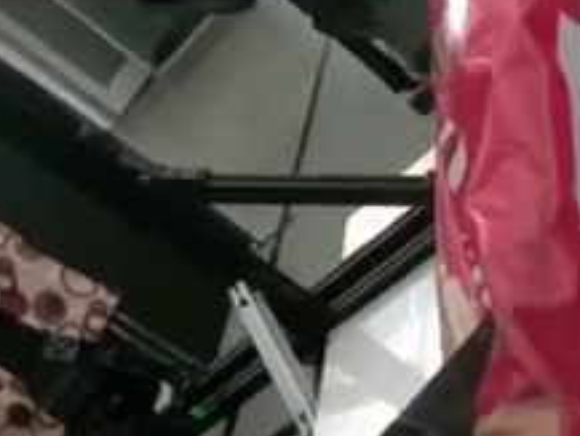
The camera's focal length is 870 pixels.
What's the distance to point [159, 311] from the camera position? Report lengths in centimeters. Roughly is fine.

About 330 cm

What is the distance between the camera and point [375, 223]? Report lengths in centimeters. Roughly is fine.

About 90 cm

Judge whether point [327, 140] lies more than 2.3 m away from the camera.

Yes

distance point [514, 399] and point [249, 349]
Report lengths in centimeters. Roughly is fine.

About 88 cm

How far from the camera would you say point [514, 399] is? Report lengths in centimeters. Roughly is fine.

About 7 cm

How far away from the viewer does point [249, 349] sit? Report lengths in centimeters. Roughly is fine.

About 94 cm

